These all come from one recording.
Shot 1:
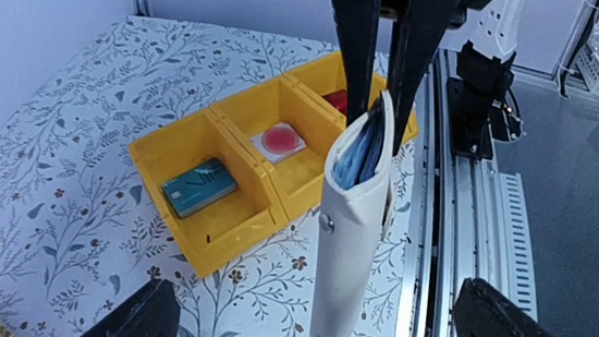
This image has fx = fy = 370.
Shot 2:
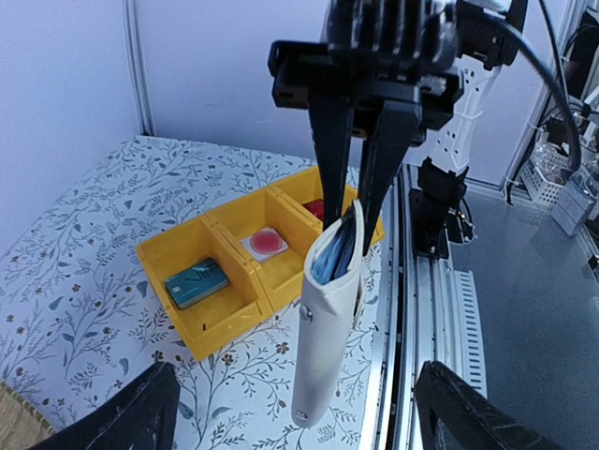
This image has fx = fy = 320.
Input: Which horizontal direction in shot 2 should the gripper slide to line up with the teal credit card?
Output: Left.
